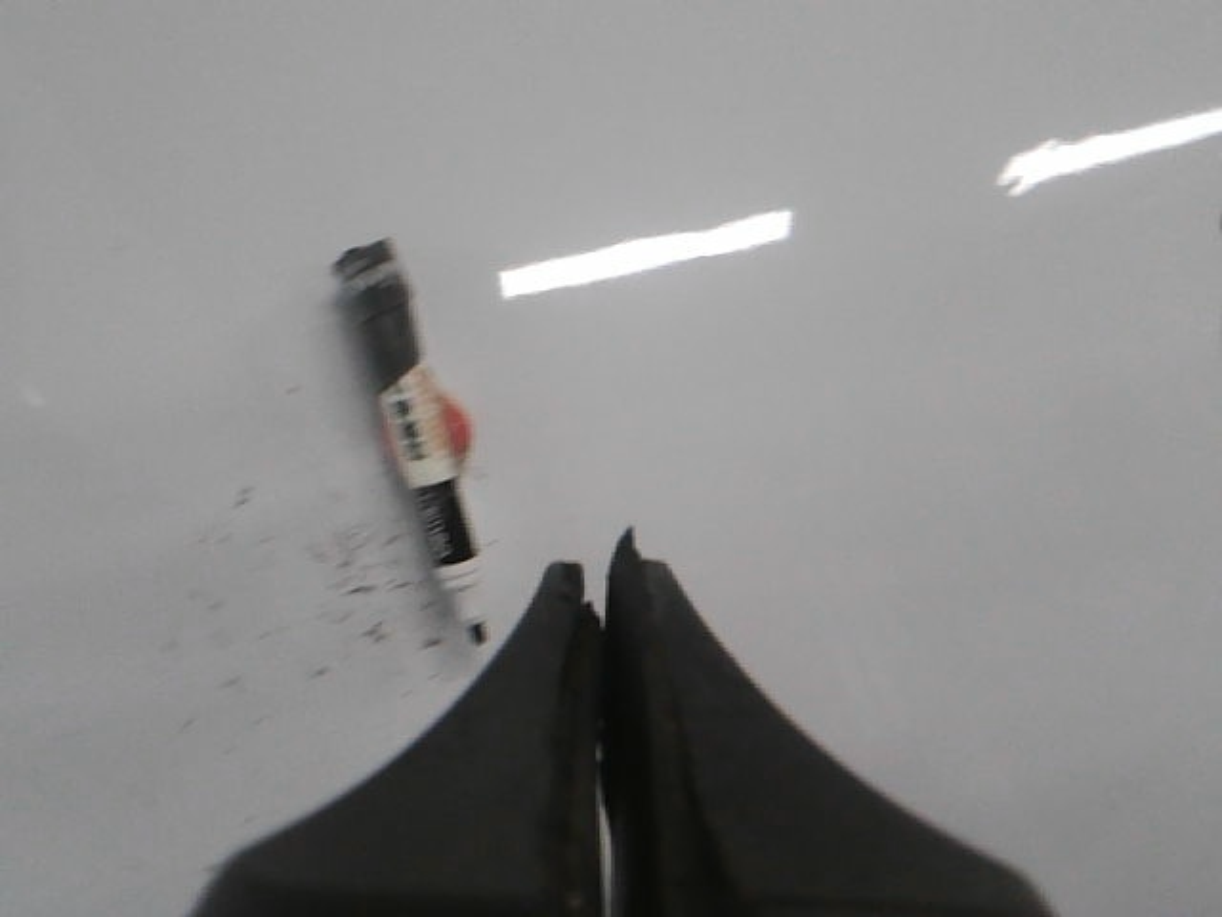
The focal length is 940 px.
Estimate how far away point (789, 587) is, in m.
0.35
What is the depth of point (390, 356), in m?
0.30
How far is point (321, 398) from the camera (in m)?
0.32
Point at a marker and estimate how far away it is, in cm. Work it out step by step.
Location: (379, 297)
Edge pixels: (362, 247), (468, 586)
Apparent size = √((468 − 362)² + (586 − 247)²) = 355 px
Physical size ≈ 11.4 cm
Distance = focal length × physical size ÷ apparent size = 940 × 11.4 ÷ 355 = 30.2 cm
